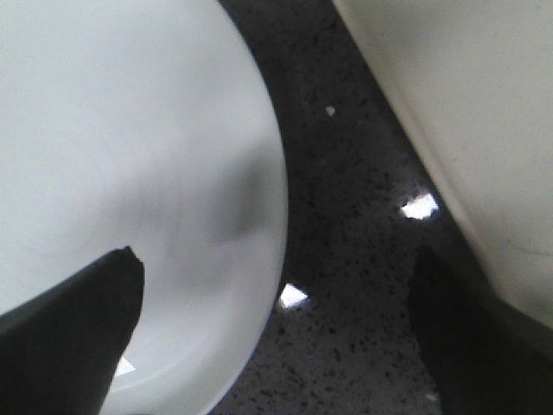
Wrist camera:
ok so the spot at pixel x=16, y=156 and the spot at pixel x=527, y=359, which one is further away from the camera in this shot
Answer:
The spot at pixel x=16, y=156
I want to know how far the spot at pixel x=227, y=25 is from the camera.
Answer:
12.7 centimetres
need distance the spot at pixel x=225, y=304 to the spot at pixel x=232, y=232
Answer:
2.5 centimetres
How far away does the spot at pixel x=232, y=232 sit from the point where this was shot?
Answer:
14.5 centimetres
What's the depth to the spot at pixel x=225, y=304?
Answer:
14.4 centimetres
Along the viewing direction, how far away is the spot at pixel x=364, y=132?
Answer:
13.3 centimetres
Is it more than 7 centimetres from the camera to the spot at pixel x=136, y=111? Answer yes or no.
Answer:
Yes
